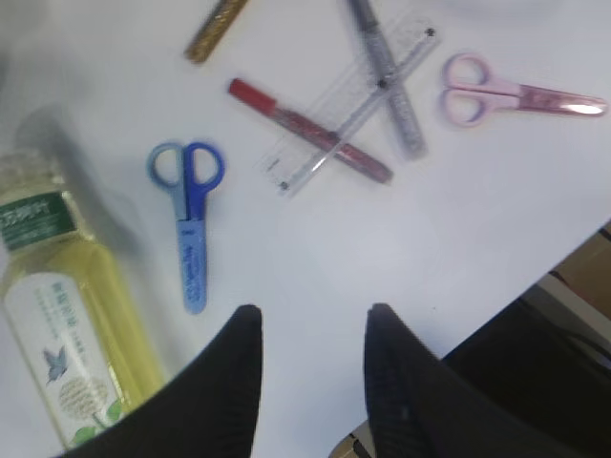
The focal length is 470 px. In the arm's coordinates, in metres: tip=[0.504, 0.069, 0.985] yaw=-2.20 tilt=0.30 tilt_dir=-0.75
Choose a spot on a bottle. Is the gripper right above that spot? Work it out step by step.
Bottle: at (57, 316)
Going straight down, the gripper lands at: (298, 237)
Gap right in the picture ≈ -0.141 m
Gap up in the picture ≈ -0.039 m
Picture right, in the arm's axes = (cos(yaw), sin(yaw)) = (cos(-2.20), sin(-2.20)) = (-0.589, -0.808)
Picture up, in the arm's axes = (-sin(yaw), cos(yaw)) = (0.808, -0.589)
Move = gap right · picture right + gap up · picture up = -0.141 · (-0.589, -0.808) + (-0.039) · (0.808, -0.589) = (0.052, 0.137) m
Goal = tip + move = (0.504, 0.069) + (0.052, 0.137) = (0.556, 0.206) m
Length of the move = √(0.052² + 0.137²) = 0.147 m
Lined up (within 0.02 m)? 0.147 ≥ 0.02, so no
